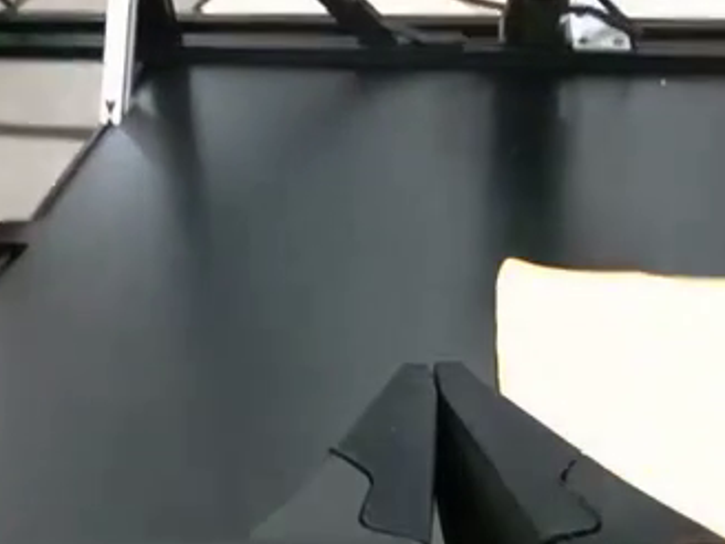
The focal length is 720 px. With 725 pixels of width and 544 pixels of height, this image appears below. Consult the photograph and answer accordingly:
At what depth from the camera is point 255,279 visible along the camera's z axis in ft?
1.55

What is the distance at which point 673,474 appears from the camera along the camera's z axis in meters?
0.35

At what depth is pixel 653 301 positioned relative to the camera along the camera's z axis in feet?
1.41

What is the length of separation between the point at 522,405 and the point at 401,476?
1.083 feet

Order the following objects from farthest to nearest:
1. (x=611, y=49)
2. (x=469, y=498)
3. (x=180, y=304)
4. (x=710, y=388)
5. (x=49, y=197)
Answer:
1. (x=611, y=49)
2. (x=49, y=197)
3. (x=180, y=304)
4. (x=710, y=388)
5. (x=469, y=498)

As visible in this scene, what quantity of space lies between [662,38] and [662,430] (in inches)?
16.52

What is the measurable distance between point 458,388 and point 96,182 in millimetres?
524

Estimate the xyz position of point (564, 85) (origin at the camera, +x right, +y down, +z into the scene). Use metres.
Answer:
(0.175, -0.162, 0.622)

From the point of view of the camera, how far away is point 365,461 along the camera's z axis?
7.3 centimetres

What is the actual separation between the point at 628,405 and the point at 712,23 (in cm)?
44.3

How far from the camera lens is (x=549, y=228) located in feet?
1.61

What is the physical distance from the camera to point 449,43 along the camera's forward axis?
2.141ft

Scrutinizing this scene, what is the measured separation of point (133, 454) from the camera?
38.3cm

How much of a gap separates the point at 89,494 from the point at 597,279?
0.32m

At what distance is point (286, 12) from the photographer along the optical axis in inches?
28.17

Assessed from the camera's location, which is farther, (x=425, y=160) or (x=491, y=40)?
(x=491, y=40)

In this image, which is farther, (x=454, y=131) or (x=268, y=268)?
(x=454, y=131)

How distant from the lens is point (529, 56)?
2.094ft

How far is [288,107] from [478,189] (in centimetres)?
19.5

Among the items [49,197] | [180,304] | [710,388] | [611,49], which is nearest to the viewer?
[710,388]

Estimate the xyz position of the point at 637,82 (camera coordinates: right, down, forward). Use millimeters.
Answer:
(237, -163, 618)

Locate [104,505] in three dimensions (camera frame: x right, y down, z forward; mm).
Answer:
(-130, 118, 361)

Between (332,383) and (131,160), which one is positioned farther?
(131,160)
